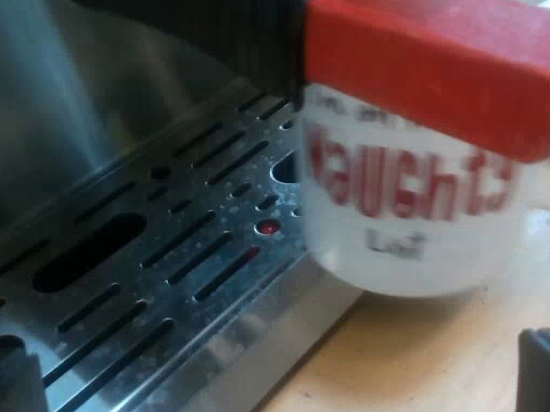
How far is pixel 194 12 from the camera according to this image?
0.432 feet

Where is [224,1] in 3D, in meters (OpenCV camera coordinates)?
(-0.010, -0.038, 0.125)

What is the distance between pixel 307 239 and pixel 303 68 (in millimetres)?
141

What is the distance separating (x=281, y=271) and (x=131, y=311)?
0.193 feet

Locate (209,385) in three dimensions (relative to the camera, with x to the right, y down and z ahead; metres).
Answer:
(-0.022, 0.062, 0.225)

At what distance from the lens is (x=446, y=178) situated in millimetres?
196

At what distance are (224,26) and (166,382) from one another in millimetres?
135

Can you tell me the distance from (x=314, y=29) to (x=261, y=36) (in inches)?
0.44

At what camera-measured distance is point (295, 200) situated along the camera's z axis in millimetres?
286

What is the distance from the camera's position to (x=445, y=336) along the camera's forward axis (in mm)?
292

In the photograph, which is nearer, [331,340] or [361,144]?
[361,144]

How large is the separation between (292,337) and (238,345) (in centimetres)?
3.0

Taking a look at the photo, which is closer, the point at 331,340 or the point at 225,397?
the point at 225,397

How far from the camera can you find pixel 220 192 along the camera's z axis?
29.5 centimetres

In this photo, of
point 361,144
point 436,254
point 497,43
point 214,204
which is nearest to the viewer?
point 497,43

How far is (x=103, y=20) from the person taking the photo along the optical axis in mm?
291

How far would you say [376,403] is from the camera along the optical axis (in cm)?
26.8

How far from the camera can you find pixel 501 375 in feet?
0.902

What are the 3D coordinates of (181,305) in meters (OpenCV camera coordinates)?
(-0.035, 0.037, 0.245)

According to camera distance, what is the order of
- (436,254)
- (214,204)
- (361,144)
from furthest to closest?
1. (214,204)
2. (436,254)
3. (361,144)

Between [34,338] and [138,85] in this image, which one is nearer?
[34,338]

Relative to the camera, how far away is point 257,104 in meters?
0.348

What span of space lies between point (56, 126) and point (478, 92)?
8.94 inches
